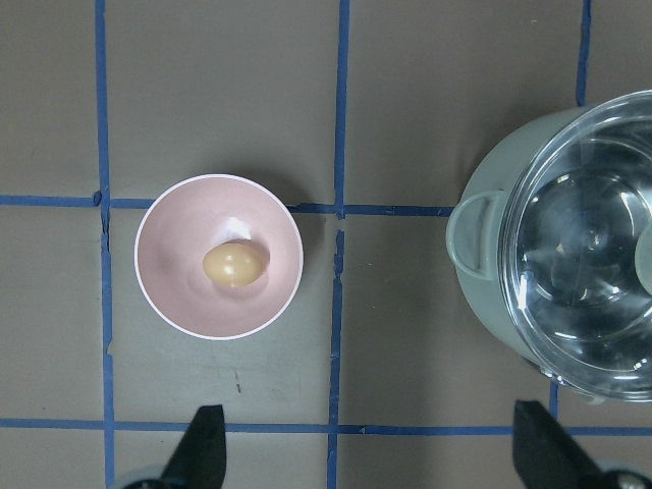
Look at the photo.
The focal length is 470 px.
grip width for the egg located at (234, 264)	4.2 cm
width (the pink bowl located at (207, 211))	14.8 cm
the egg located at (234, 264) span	5.9 cm
